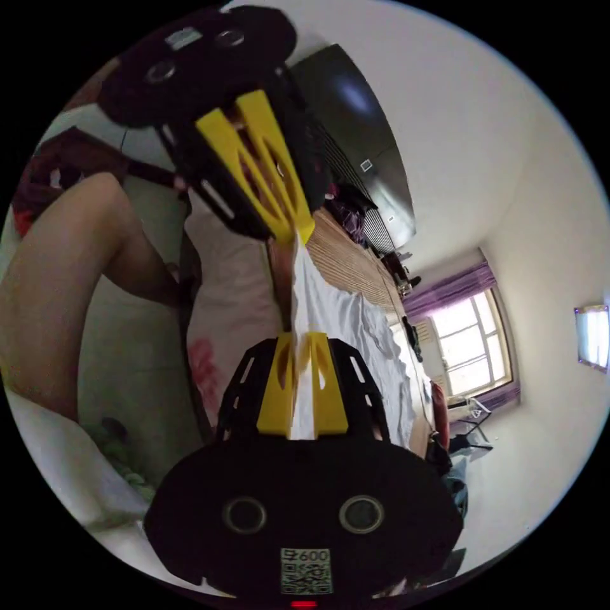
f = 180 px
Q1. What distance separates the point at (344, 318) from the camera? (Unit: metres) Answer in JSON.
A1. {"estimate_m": 0.53}

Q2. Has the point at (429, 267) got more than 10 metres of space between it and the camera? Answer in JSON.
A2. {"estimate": false}

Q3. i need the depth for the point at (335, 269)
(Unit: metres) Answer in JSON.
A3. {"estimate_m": 0.65}

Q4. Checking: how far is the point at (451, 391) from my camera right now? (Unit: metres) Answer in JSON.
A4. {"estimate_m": 3.89}

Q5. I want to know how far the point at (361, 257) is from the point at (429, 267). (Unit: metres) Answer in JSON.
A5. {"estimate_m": 4.34}

